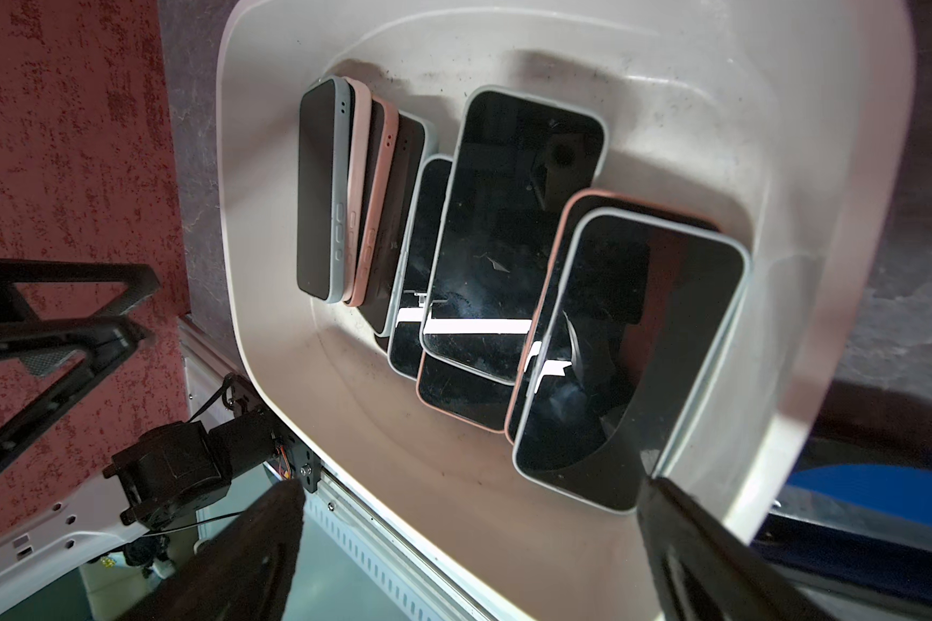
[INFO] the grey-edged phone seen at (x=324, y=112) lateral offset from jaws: Left 10.7 cm.
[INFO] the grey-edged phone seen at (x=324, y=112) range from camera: 26.4 cm.
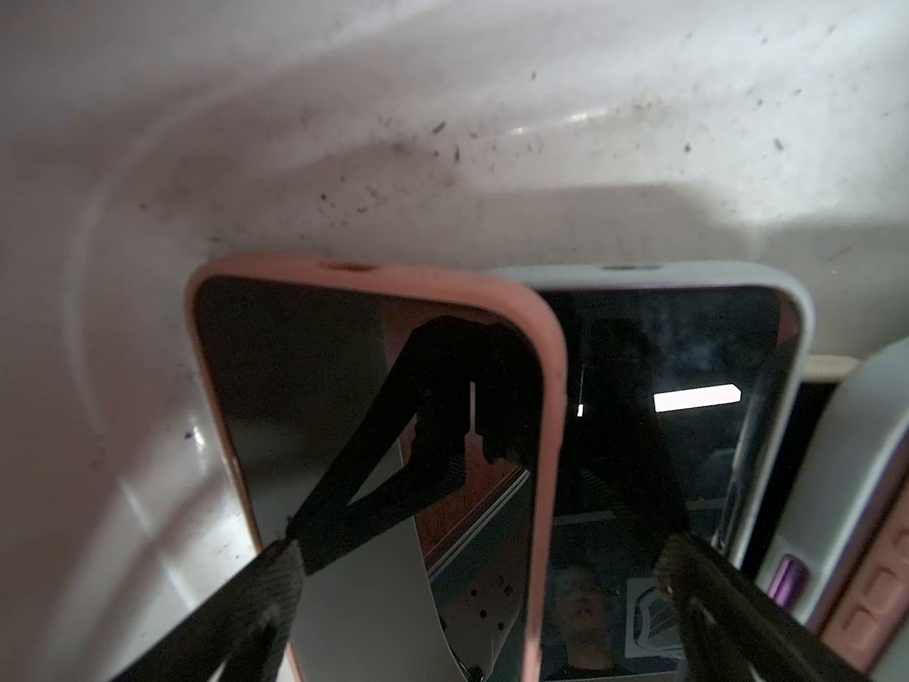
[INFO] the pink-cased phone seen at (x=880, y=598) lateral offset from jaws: Right 9.6 cm.
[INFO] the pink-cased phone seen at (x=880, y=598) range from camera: 9.2 cm.
